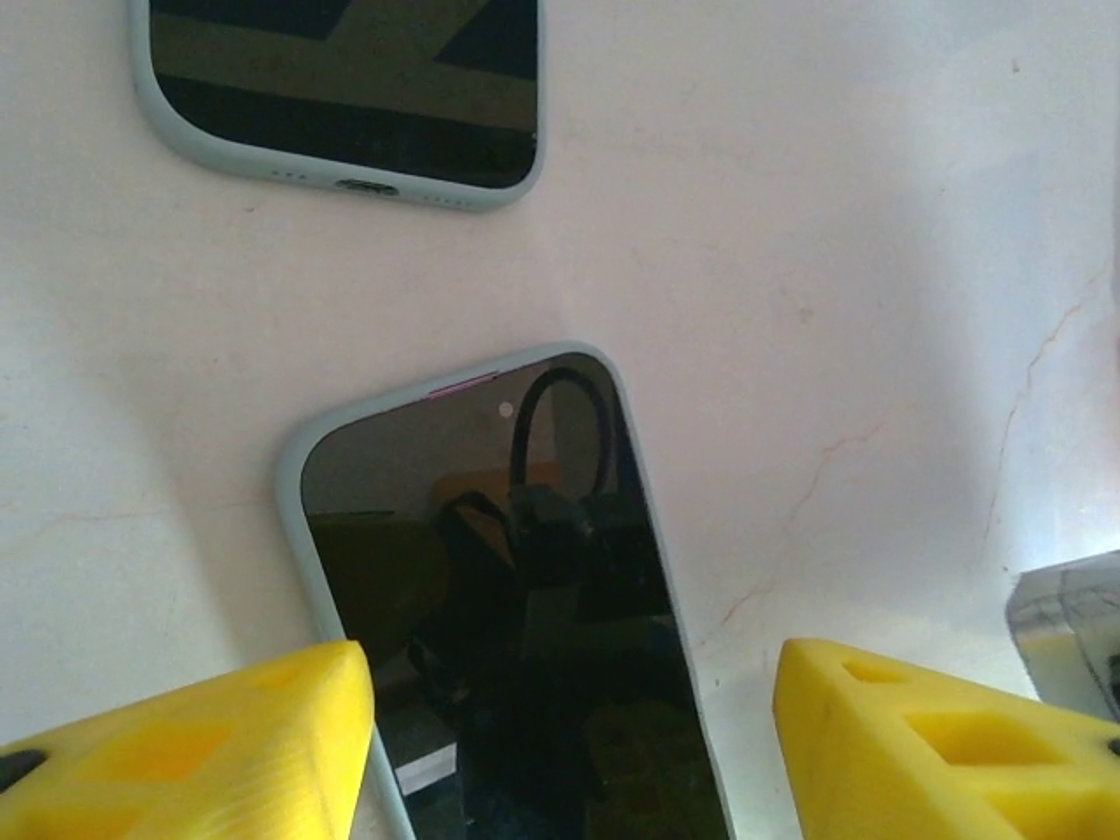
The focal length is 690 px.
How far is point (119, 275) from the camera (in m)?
0.110
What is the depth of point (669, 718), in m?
0.170
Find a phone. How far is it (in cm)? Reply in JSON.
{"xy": [391, 100], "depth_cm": 12.5}
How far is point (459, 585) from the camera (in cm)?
13.9
